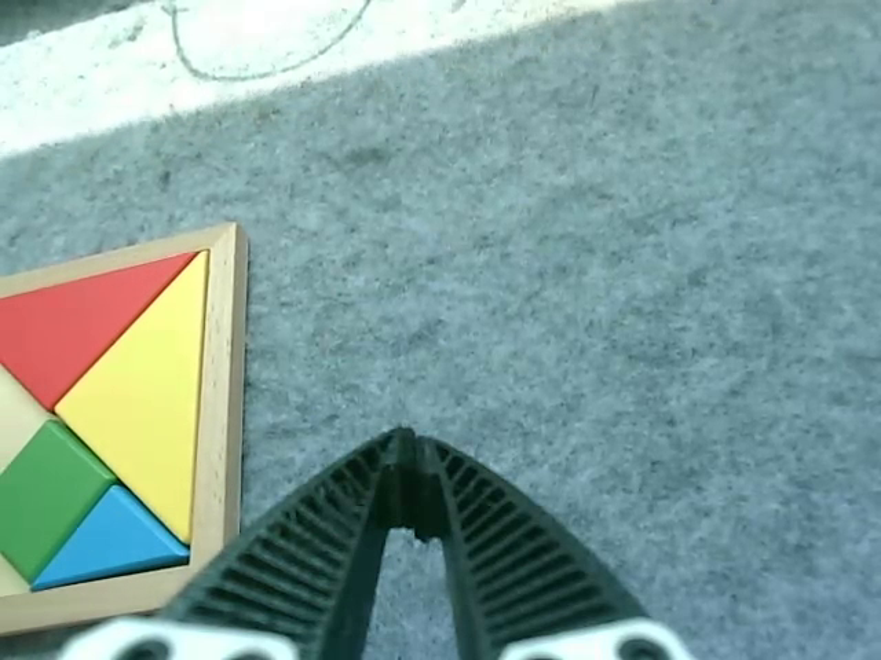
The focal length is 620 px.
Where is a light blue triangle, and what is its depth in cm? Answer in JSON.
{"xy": [120, 539], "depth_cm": 17.0}
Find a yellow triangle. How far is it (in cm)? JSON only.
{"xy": [132, 406], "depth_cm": 18.6}
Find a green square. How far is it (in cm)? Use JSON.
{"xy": [57, 480], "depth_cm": 18.1}
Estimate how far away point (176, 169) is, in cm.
24.0
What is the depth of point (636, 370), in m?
0.166
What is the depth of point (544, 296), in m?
0.182
